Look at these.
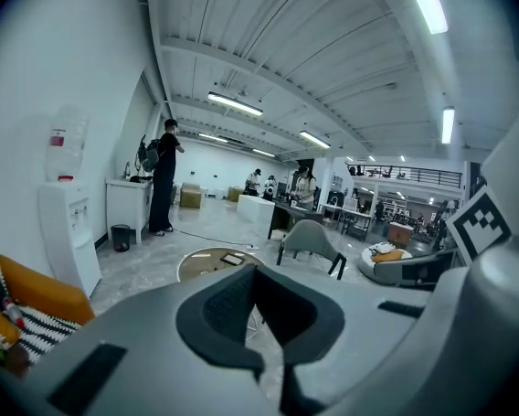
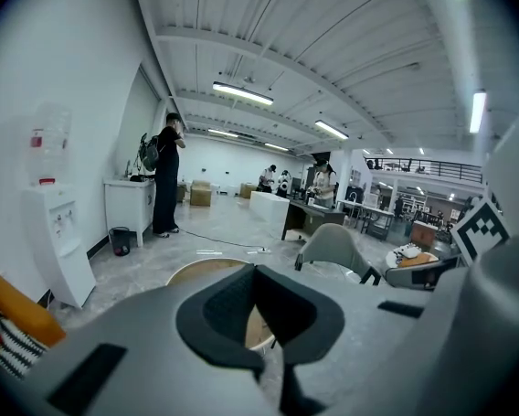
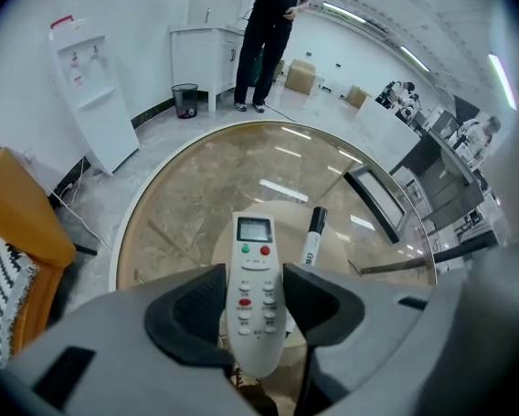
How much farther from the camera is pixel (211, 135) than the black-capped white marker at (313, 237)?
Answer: around 0.06 meters
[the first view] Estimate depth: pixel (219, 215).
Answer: around 3.64 meters
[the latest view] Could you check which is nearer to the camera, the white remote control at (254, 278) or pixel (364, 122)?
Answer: the white remote control at (254, 278)
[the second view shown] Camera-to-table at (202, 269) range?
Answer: around 0.79 meters
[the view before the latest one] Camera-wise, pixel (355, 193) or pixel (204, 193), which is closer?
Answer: pixel (204, 193)
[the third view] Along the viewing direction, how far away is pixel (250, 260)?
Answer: around 0.11 meters
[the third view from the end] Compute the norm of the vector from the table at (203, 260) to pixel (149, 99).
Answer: around 3.45 meters
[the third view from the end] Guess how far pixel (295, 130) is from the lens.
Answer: around 3.93 meters
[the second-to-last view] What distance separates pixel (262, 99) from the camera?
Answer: around 2.24 meters
